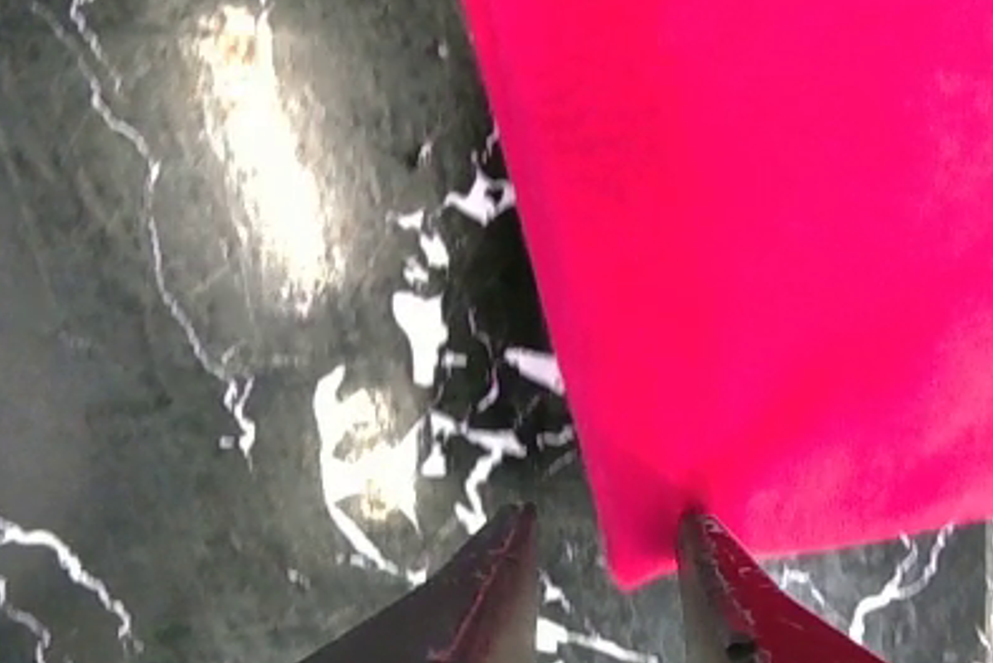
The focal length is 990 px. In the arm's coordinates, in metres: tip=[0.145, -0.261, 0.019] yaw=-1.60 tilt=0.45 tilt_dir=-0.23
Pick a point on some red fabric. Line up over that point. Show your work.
Red fabric: pixel (966, 149)
Going straight down, the gripper lands at: (603, 514)
Error right in the picture ≈ 0.049 m
Error up in the picture ≈ 0.057 m
Picture right, in the arm's axes = (cos(yaw), sin(yaw)) = (cos(-1.60), sin(-1.60)) = (-0.029, -1.000)
Picture up, in the arm's axes = (-sin(yaw), cos(yaw)) = (1.000, -0.029)
Move = error right × picture right + error up × picture up = 0.049 × (-0.029, -1.000) + 0.057 × (1.000, -0.029) = (0.056, -0.051) m
New position = tip + move = (0.145, -0.261) + (0.056, -0.051) = (0.201, -0.312) m
Distance to move = √(0.056² + (-0.051)²) = 0.076 m
Lined up before moving (within 0.02 m)? 0.076 ≥ 0.02, so no
